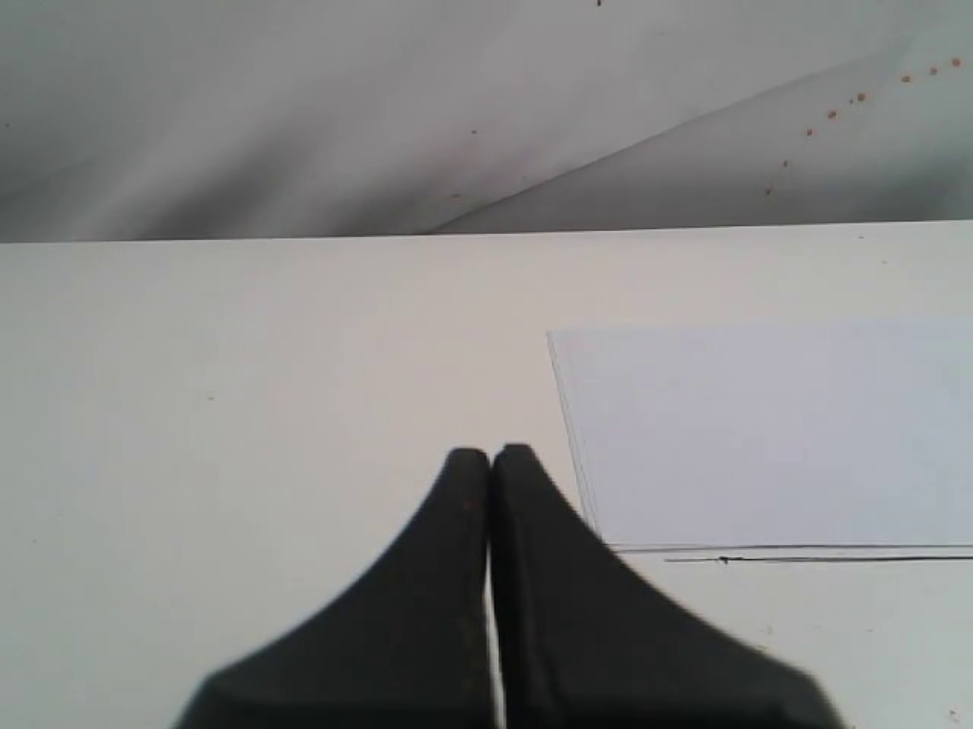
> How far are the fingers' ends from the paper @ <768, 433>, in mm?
around 369 millimetres
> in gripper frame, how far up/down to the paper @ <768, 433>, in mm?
down by 142 millimetres
